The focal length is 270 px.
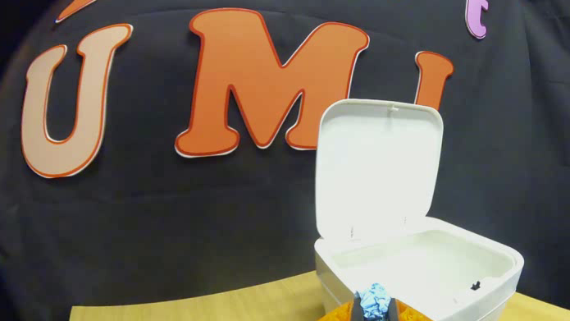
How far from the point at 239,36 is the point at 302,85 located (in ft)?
0.525

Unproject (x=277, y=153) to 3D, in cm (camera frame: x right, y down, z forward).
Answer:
(-1.5, -1.4, 49.8)

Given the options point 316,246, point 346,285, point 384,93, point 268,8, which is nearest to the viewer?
point 346,285

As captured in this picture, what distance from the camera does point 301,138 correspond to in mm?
500

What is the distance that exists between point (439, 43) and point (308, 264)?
0.727 meters

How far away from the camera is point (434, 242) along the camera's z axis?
31.9cm

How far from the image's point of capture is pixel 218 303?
0.492 meters

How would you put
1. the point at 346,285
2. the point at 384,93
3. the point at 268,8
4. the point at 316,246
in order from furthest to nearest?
1. the point at 384,93
2. the point at 268,8
3. the point at 316,246
4. the point at 346,285

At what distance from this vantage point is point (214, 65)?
0.411 metres

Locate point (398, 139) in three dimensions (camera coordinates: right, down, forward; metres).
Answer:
(0.140, -0.032, 0.307)

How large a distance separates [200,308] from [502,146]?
3.241 ft

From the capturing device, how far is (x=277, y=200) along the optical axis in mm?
518

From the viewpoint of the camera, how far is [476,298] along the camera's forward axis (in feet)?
0.494

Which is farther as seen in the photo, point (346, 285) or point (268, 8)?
point (268, 8)

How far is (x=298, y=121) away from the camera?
1.611ft

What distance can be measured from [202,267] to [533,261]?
0.970 metres

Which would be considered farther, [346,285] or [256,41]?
[256,41]

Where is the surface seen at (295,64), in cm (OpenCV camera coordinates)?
(0.8, -20.0, 46.1)

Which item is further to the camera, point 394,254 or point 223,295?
point 223,295

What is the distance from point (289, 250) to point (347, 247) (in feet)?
0.923

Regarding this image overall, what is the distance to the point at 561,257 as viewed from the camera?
16.25 inches

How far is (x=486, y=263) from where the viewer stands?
0.752 ft

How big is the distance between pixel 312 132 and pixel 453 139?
412 millimetres
